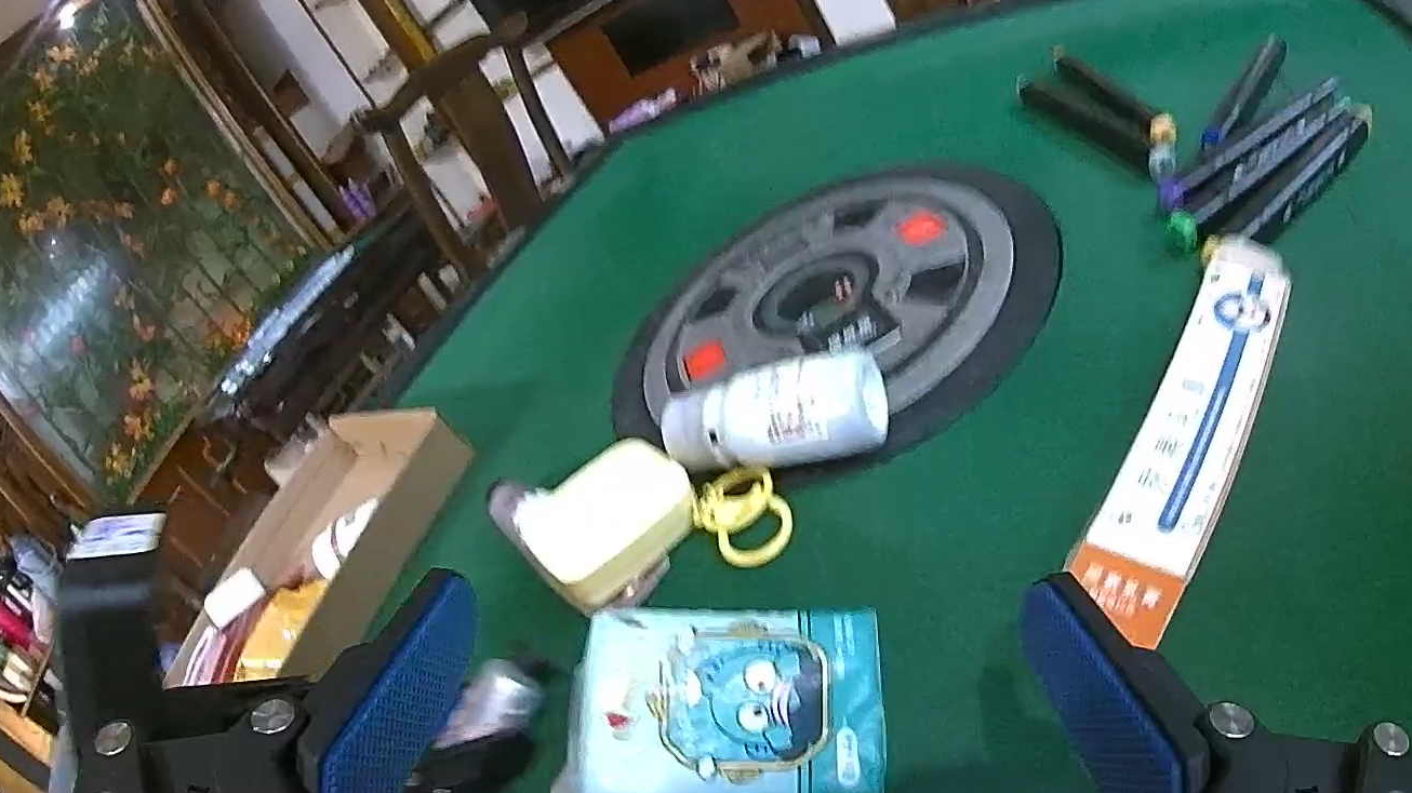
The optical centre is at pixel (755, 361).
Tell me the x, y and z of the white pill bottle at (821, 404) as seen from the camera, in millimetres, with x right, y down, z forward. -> [24, 7, 217]
